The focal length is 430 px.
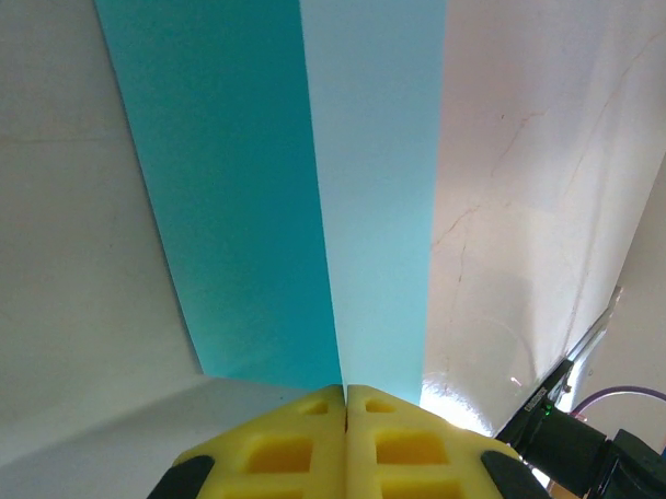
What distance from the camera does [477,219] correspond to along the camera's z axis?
192mm

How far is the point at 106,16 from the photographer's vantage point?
6.8 cm

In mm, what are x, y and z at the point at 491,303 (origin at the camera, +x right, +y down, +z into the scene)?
(90, 31, 243)

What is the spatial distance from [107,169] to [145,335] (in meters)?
0.037

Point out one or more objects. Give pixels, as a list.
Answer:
- sheet (318, 183)

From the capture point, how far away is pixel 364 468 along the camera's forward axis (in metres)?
0.060

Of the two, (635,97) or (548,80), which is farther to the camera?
(635,97)

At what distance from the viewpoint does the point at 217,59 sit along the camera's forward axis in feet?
0.214

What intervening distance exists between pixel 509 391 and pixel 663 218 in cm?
38.7

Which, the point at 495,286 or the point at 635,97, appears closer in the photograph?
the point at 495,286

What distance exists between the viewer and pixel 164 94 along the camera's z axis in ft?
0.233

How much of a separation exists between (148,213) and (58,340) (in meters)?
0.029

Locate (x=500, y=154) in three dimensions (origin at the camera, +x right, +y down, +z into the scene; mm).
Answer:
(73, -41, 186)

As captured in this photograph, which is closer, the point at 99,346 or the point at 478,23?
the point at 99,346

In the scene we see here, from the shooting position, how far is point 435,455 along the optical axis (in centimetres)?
7.0

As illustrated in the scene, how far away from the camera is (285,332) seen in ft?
0.297

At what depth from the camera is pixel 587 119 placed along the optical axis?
252 millimetres
